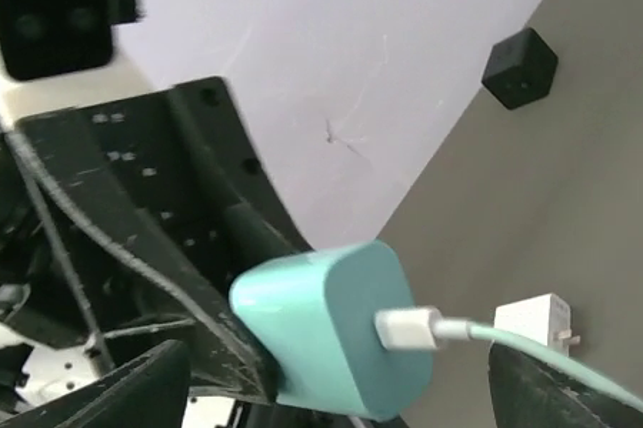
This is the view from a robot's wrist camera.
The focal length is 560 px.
Laterally, the teal plug lies away from the gripper tips by 0.6 centimetres to the left.
